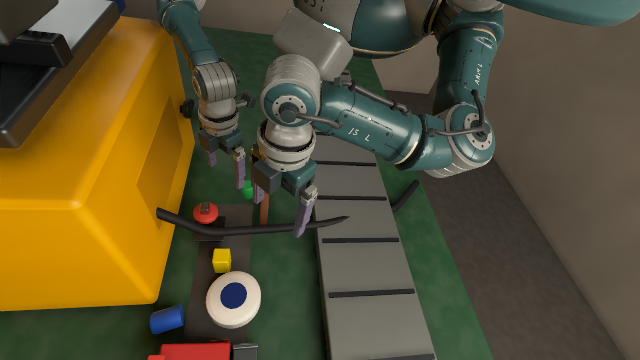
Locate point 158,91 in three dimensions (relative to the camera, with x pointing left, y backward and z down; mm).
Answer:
(313, -565, -171)

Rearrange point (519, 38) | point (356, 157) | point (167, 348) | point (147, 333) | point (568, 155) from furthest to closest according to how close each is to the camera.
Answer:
1. point (519, 38)
2. point (568, 155)
3. point (356, 157)
4. point (147, 333)
5. point (167, 348)

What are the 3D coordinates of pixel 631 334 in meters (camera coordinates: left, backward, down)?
(-1.536, -1.437, 0.762)

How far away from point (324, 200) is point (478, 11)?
524mm

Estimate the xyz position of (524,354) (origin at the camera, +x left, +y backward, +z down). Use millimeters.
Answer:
(-974, -1388, 831)

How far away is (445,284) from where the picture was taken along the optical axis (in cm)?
73.6

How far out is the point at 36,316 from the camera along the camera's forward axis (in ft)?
1.804

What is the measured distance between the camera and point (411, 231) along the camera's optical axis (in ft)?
2.698

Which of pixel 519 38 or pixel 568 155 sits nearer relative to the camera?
pixel 568 155

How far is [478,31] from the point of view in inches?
16.08

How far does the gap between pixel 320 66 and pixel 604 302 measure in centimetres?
203.2

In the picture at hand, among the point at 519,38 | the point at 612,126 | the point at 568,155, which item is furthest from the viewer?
the point at 519,38

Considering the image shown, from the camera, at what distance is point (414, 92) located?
2.763m

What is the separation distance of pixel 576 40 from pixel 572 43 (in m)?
0.024

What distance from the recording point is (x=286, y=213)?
0.790 metres

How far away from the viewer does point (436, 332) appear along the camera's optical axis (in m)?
0.657

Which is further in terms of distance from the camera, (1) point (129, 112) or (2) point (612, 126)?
(2) point (612, 126)

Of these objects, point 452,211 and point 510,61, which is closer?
point 452,211

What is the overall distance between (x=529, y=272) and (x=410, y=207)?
1.323 metres

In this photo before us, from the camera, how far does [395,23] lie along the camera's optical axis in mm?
479

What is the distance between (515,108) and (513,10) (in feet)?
2.443

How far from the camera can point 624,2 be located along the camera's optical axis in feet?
0.805

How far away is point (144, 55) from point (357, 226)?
0.587m
